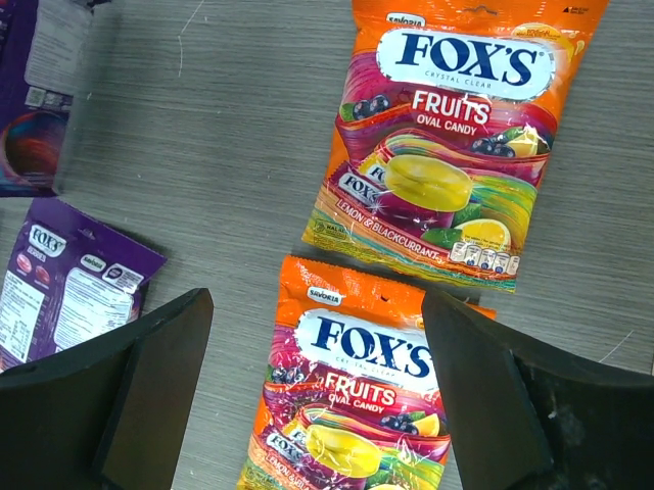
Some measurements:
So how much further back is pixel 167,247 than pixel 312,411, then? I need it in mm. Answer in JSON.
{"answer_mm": 42}
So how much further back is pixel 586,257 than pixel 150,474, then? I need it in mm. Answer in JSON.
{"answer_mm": 142}
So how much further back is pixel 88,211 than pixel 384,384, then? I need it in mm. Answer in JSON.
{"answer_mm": 69}
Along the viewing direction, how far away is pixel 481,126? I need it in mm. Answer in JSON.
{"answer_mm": 231}
